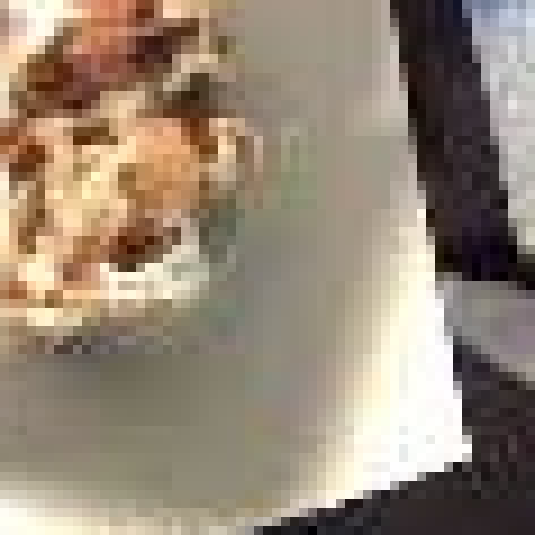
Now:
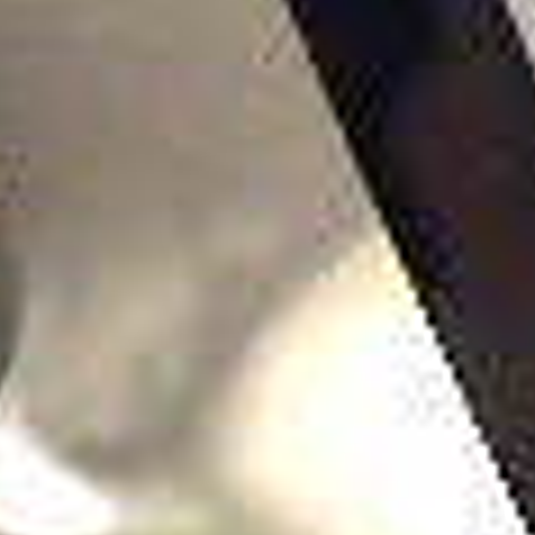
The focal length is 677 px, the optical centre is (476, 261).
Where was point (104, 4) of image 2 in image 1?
[311, 86]
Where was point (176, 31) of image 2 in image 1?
[343, 111]
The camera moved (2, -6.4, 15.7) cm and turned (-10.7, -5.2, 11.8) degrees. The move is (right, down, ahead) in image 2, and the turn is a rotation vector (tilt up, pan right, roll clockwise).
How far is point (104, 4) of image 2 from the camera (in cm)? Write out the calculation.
In image 1: (311, 86)
Lens distortion: too large to triangulate
Depth ≈ 15.2 cm
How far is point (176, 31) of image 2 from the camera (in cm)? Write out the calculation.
In image 1: (343, 111)
Lens distortion: too large to triangulate
Depth ≈ 16.0 cm
